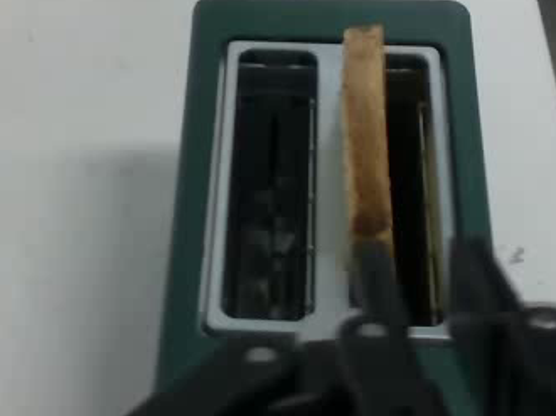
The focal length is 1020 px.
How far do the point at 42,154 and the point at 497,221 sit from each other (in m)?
0.270

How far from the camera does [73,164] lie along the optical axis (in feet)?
1.987

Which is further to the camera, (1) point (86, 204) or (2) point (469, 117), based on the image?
(1) point (86, 204)

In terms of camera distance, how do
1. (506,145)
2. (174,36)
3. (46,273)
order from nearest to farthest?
(46,273)
(506,145)
(174,36)

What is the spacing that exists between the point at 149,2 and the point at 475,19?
21.8cm

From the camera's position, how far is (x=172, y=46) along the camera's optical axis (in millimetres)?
660

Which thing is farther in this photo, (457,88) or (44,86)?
(44,86)

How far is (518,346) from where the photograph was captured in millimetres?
144

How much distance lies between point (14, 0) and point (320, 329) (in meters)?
0.407

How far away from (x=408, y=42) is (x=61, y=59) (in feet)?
0.927

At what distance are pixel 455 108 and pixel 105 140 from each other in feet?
0.851

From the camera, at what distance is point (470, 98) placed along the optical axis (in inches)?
17.14

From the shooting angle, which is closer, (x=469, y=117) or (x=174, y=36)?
(x=469, y=117)

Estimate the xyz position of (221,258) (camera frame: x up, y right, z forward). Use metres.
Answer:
(-0.019, -0.021, 0.387)

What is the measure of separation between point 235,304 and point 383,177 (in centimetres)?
8.9

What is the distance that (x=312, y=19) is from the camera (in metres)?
0.455

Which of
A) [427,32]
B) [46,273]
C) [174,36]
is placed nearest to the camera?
[427,32]

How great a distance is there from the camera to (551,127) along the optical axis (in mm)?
622

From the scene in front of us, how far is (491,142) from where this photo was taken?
0.614m

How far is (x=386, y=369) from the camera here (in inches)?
5.32

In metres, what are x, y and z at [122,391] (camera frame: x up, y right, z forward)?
(-0.094, -0.080, 0.526)

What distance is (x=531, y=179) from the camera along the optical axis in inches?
23.63

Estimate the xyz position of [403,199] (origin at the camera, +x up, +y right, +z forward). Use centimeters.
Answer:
(0.4, 5.4, 44.1)
